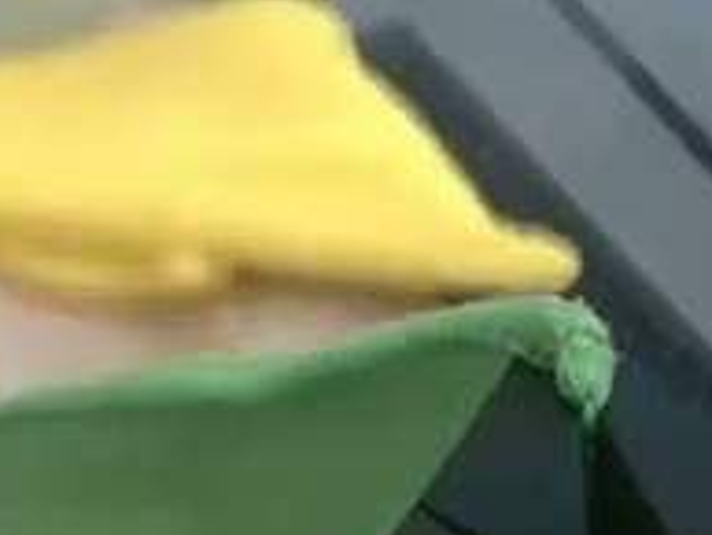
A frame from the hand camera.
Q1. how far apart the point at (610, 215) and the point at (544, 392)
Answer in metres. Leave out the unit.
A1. 1.90

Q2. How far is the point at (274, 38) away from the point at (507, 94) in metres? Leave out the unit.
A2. 1.58

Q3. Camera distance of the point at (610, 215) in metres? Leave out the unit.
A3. 1.95

